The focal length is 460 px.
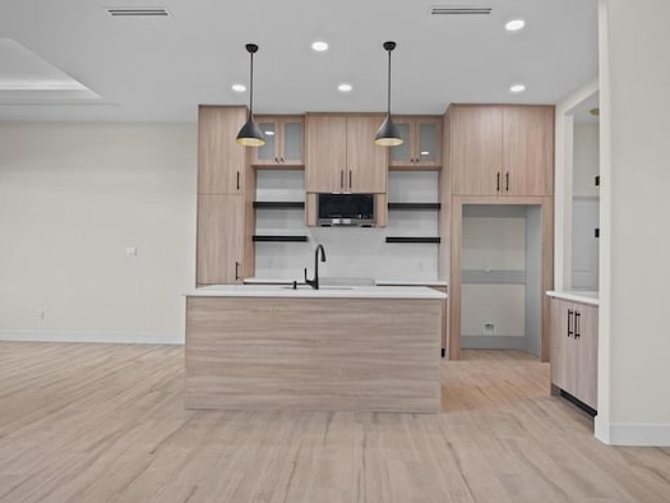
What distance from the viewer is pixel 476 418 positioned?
3222 mm

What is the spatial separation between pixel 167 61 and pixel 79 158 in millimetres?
2792

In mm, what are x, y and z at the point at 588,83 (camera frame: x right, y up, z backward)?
(2482, 1640, -4446)

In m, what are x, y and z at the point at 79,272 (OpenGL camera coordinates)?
(-3.36, -0.28, -6.22)

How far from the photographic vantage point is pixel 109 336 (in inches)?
241

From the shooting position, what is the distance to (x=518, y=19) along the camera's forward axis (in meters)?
3.34

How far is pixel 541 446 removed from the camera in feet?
8.94

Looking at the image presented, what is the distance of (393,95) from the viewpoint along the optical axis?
4.91 meters

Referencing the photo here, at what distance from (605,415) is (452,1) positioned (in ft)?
9.38

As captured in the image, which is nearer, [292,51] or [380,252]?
[292,51]

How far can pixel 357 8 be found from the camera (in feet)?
10.7

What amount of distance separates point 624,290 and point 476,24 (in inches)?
84.9

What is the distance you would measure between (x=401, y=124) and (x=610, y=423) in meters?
3.93

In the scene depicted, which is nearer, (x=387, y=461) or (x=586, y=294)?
(x=387, y=461)

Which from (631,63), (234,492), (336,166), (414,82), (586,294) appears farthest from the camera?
(336,166)

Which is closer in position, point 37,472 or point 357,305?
point 37,472

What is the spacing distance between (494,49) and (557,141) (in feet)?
5.94

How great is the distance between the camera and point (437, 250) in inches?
235

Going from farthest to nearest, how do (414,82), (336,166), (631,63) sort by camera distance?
(336,166) > (414,82) > (631,63)

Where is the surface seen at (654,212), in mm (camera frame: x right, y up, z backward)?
(1936, 236, -2748)

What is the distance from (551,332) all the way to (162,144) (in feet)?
16.9

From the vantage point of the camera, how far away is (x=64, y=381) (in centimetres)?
421

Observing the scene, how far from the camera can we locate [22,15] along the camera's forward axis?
3.48 m
